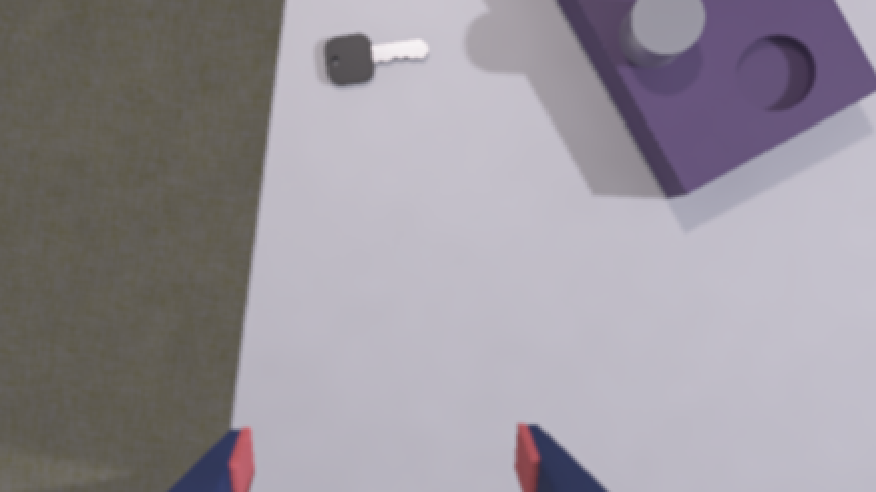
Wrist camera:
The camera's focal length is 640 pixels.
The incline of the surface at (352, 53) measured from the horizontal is 0 degrees.
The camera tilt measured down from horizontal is 88 degrees.
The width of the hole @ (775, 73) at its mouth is 3.2 centimeters.
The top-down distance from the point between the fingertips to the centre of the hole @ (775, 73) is 19.0 centimeters.
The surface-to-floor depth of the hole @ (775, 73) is 0.6 centimeters.
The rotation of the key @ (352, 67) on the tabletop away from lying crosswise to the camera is 6 degrees.
